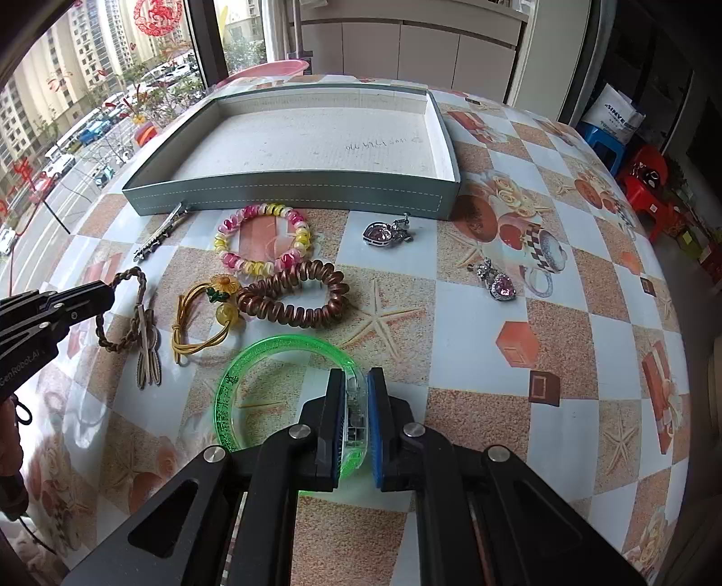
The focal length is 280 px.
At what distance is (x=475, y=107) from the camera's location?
31.5 centimetres

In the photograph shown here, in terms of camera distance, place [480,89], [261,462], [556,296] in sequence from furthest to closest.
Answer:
[480,89]
[556,296]
[261,462]

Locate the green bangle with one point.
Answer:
[252,360]

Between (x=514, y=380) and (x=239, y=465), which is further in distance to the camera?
(x=514, y=380)

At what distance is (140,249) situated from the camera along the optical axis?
17.8cm

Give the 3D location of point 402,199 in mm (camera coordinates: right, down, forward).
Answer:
(33, -74, 177)

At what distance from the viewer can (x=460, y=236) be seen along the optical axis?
0.18 metres

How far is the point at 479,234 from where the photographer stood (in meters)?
0.18

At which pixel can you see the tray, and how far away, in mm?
[289, 195], 183 mm

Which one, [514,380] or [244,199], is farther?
[244,199]

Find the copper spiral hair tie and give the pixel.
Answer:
[293,297]

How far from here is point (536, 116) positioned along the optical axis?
0.34m

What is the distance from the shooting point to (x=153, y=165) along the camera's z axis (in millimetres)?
204

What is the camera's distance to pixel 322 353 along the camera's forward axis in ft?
0.43

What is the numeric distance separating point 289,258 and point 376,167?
0.12 metres

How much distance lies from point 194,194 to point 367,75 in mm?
1475

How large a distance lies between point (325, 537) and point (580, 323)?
8.17 inches

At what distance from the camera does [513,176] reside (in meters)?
0.22

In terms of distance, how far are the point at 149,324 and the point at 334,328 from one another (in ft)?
0.42

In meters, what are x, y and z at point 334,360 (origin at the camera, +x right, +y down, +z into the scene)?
(-0.009, 0.025, 0.130)
